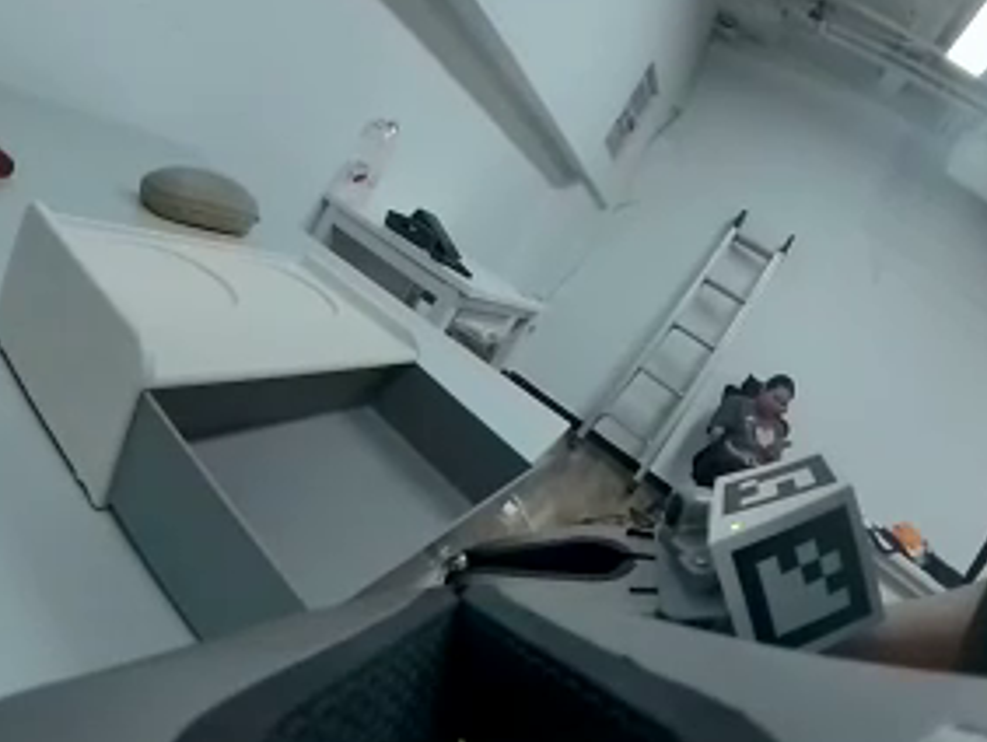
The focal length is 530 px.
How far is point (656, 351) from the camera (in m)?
3.359
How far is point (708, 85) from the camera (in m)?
3.326
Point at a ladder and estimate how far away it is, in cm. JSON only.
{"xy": [719, 288], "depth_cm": 322.4}
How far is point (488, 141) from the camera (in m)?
2.082
